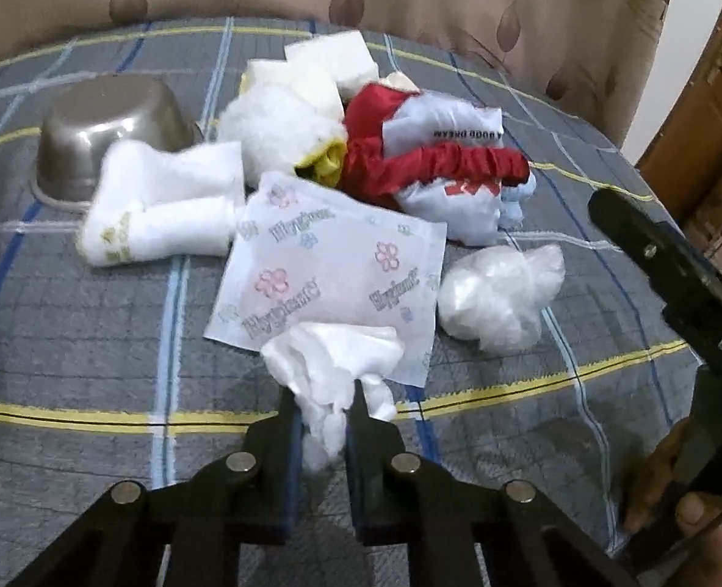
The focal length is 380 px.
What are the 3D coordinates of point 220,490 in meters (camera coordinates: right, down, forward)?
(-0.027, 0.039, 0.063)

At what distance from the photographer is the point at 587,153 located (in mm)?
442

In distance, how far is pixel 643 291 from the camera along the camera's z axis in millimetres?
274

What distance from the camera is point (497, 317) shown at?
169 mm

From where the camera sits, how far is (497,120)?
205mm

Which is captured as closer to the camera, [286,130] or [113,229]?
[113,229]

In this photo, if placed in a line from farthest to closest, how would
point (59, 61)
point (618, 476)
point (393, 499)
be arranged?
point (59, 61) > point (618, 476) > point (393, 499)

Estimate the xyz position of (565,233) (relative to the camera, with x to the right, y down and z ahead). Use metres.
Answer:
(0.173, -0.049, 0.280)

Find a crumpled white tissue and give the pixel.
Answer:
(334, 362)

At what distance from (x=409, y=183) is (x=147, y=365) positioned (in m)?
0.166

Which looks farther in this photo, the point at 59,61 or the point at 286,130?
the point at 59,61

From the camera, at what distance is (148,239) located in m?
0.145

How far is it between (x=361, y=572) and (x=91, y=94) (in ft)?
0.978

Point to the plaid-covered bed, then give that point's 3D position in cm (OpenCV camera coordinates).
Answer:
[83, 355], at (-11.7, 2.7, 12.6)

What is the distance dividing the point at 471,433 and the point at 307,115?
176mm

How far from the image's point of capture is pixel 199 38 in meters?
0.331

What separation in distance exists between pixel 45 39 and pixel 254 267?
502 millimetres

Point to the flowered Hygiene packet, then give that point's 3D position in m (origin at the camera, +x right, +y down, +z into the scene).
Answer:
(328, 264), at (-0.014, -0.012, 0.158)

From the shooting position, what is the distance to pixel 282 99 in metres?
0.182

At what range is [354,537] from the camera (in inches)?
4.60
